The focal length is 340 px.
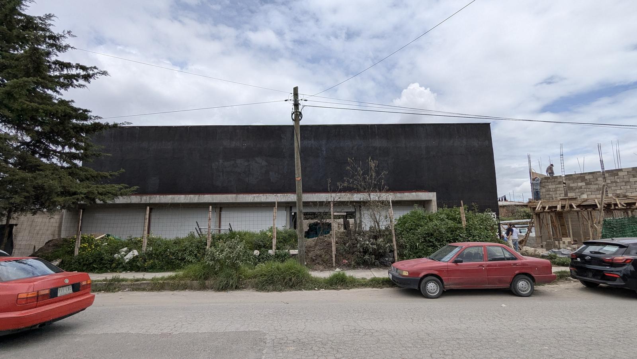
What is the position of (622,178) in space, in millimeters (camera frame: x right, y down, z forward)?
(17714, -35, 19797)

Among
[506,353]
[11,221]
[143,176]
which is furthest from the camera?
[143,176]

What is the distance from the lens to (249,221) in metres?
19.1

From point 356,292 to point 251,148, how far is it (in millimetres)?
14618

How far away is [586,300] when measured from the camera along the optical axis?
8.09 metres

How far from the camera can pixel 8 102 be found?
10.4 m

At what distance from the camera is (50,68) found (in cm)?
1238

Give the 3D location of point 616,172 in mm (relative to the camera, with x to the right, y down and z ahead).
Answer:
(17499, -386, 19922)

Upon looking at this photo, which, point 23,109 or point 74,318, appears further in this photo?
point 23,109

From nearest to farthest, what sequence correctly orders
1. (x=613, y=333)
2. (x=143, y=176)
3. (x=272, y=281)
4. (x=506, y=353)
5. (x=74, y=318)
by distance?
(x=506, y=353) < (x=613, y=333) < (x=74, y=318) < (x=272, y=281) < (x=143, y=176)

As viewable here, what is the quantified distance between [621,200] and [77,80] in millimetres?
23914

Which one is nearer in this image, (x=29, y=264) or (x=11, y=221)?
(x=29, y=264)

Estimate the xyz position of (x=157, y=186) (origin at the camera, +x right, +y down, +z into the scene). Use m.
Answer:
(-10.18, 0.44, 21.50)

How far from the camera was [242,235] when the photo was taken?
556 inches

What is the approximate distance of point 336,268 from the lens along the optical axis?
12219mm

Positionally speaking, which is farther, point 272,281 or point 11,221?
point 11,221

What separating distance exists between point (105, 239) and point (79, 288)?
9.31m

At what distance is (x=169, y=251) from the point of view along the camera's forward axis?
12664 millimetres

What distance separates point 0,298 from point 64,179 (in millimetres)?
8483

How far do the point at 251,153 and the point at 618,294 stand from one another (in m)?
18.5

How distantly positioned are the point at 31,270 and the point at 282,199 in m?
13.6

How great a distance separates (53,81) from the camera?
11.8 metres

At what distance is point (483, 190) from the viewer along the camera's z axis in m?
22.0
